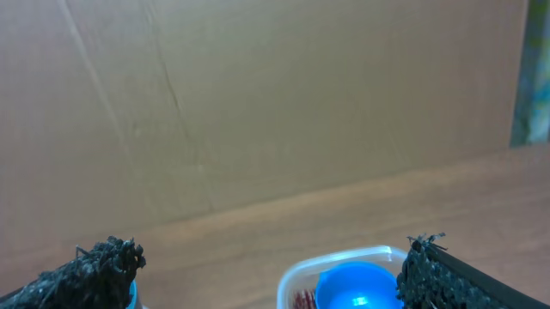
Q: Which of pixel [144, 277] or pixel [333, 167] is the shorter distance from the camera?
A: pixel [144, 277]
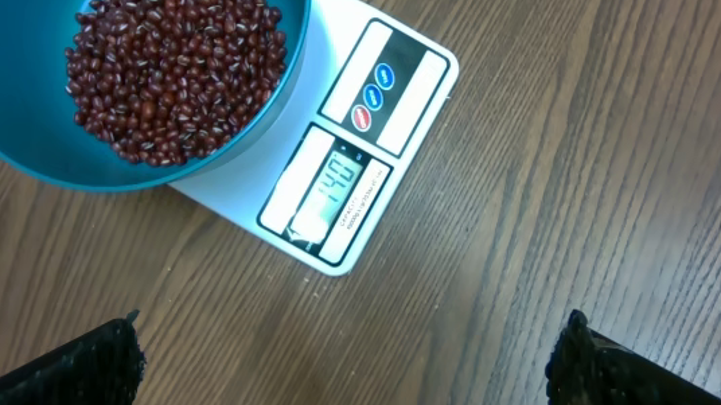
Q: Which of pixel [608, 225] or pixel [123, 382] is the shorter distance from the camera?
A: pixel [123, 382]
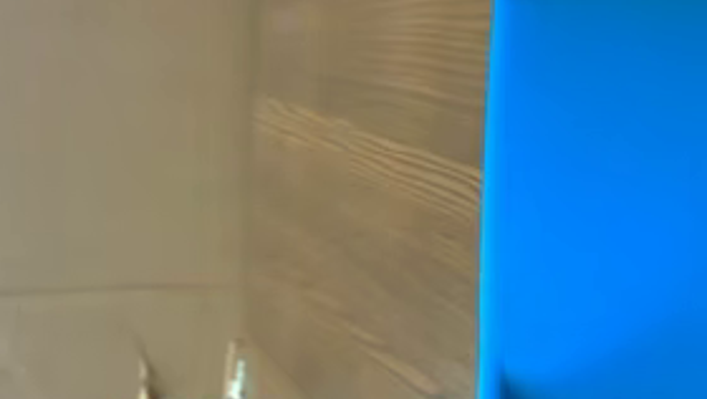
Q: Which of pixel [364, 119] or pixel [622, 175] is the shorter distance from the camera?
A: pixel [622, 175]
